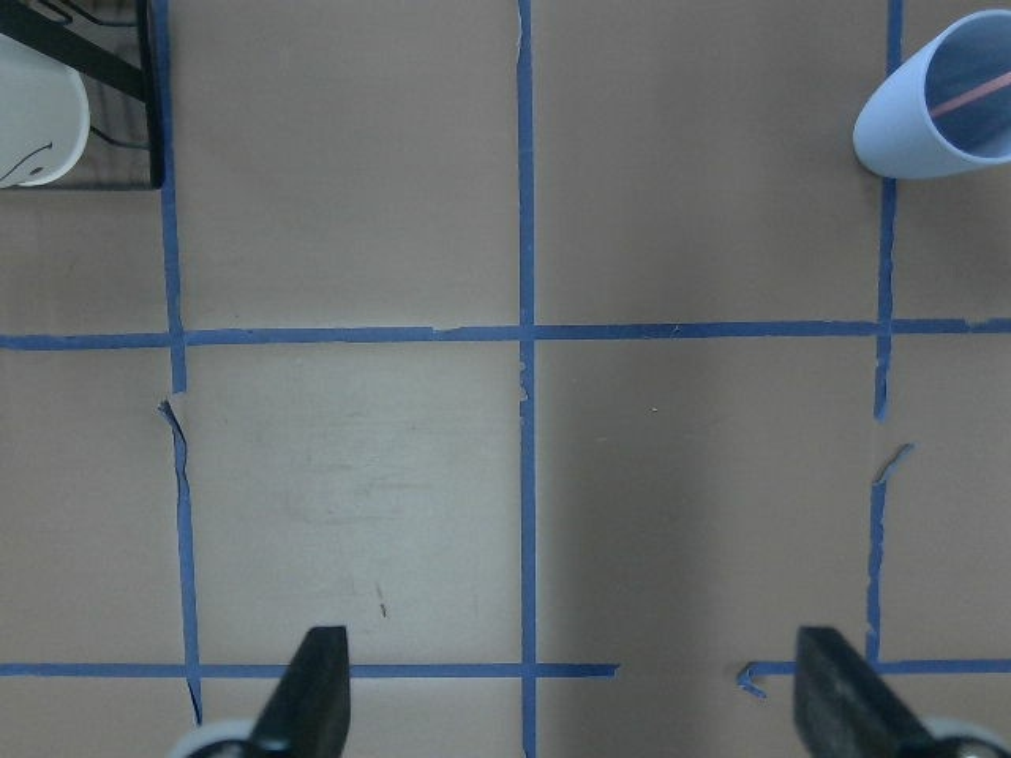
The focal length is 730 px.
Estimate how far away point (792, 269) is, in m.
0.492
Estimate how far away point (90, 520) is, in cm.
51.7
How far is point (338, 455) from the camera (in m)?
0.510
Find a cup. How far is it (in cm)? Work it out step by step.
Pixel: (907, 138)
Edge pixels: (932, 40), (932, 176)
Apparent size = 176 − 40 = 136 px
True size ≈ 7.5 cm
Depth = focal length × true size / apparent size = 730 × 7.5 / 136 = 40.3 cm
